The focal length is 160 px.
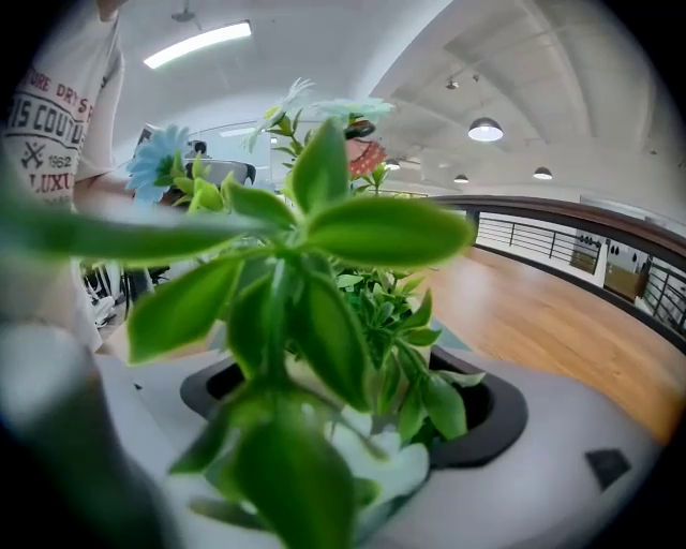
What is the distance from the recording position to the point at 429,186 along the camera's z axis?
17.325 ft

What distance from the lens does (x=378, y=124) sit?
338.7 cm

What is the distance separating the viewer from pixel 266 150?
187.7 centimetres

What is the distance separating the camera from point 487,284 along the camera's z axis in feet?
0.827

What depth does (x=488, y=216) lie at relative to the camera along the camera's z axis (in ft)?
15.880

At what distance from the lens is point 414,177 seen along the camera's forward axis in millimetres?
4793
